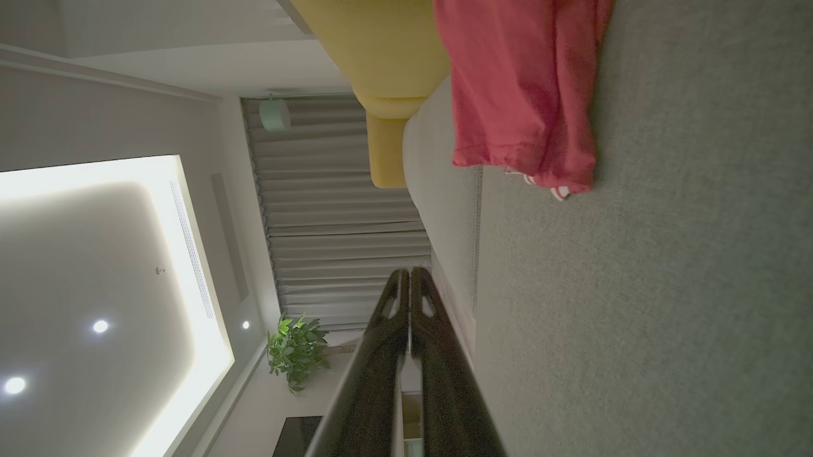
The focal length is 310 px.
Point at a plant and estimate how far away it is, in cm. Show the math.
Location: (297, 343)
Endpoints: (295, 323), (299, 391)
Span in pixels = sqrt((299 - 295)**2 + (391 - 323)**2) = 68 px
True span ~ 71.7 cm
Depth = focal length * true span / span in pixels = 310 * 71.7 / 68 = 326.9 cm
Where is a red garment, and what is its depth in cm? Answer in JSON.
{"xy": [521, 43], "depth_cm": 16.7}
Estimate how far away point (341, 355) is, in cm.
378.2
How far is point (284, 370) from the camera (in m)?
3.335
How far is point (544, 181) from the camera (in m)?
0.188
